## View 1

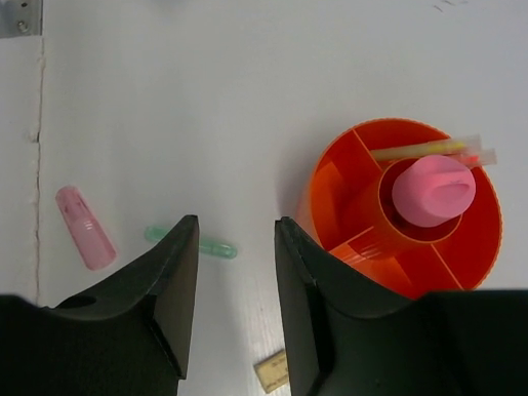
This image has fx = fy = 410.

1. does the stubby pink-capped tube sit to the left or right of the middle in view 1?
left
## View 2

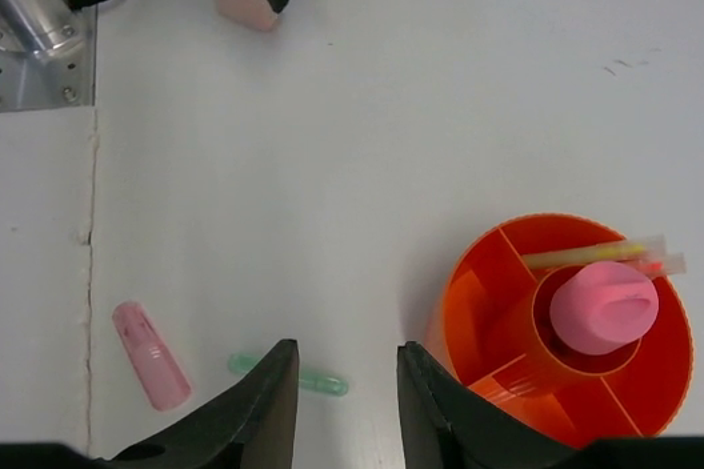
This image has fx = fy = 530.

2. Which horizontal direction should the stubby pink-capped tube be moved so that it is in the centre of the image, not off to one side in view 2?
right
